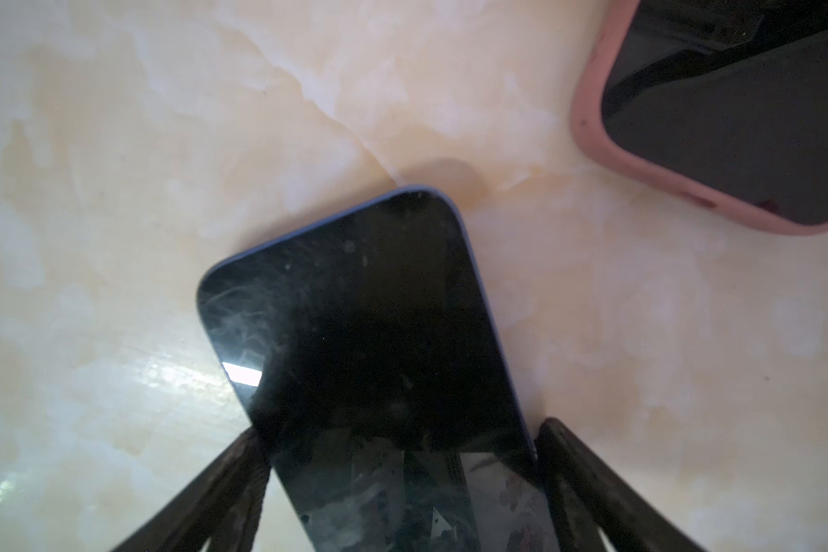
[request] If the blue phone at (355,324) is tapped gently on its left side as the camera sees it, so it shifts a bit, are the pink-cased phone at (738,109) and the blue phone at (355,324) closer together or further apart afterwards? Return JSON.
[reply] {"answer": "closer together"}
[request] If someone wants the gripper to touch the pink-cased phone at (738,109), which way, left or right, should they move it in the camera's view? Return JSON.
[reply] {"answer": "right"}
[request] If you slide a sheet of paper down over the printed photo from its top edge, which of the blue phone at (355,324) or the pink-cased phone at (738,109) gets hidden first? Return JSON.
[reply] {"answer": "the pink-cased phone"}
